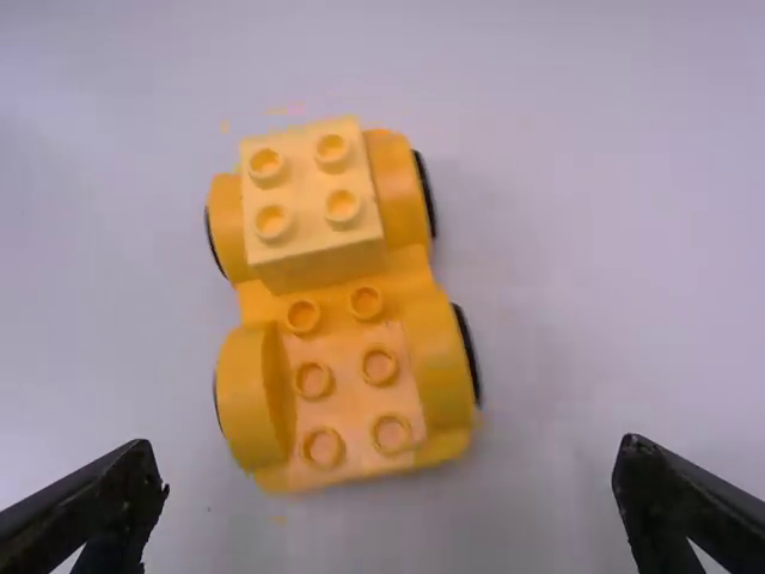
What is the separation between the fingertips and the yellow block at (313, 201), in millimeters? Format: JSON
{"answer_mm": 60}
